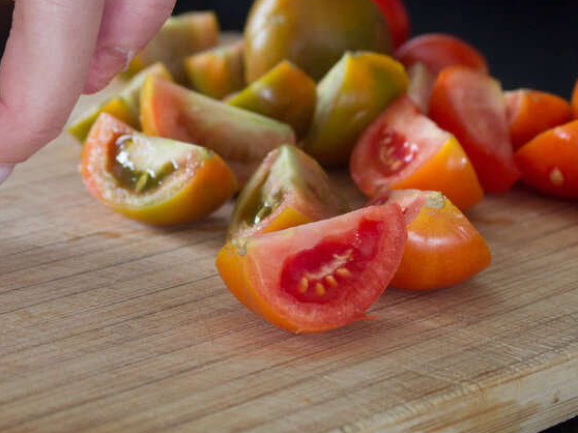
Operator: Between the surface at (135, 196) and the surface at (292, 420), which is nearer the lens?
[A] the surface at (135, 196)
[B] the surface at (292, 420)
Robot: B
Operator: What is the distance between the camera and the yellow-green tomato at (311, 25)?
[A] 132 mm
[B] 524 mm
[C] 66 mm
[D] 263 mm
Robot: B
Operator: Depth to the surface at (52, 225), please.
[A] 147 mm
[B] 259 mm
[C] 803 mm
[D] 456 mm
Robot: D
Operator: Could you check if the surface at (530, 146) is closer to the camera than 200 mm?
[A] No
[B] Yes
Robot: A
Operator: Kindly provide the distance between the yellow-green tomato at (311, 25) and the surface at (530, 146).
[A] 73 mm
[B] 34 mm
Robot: A
